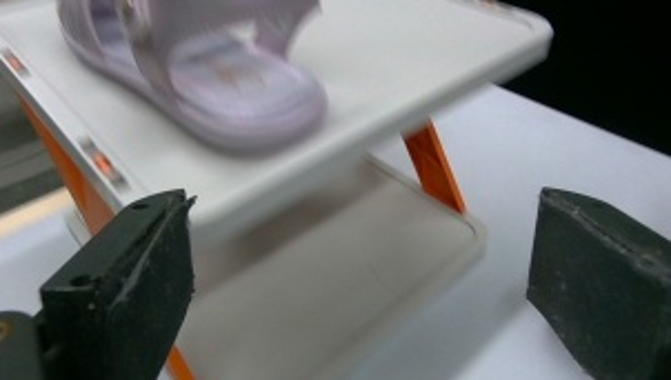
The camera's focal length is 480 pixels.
Which would the camera see as farther away: the spot at x=616, y=365 or the spot at x=189, y=112? Use a full sentence. Of the spot at x=616, y=365 and the spot at x=189, y=112, the camera is farther from the spot at x=189, y=112.
Which would the camera see as farther away: the spot at x=463, y=314 or the spot at x=192, y=161? Use a full sentence. Of the spot at x=463, y=314 and the spot at x=192, y=161, the camera is farther from the spot at x=463, y=314.
Which would the camera see as farther away: the spot at x=281, y=194 or the spot at x=372, y=38? Use a full sentence. Of the spot at x=281, y=194 and the spot at x=372, y=38, the camera is farther from the spot at x=372, y=38.
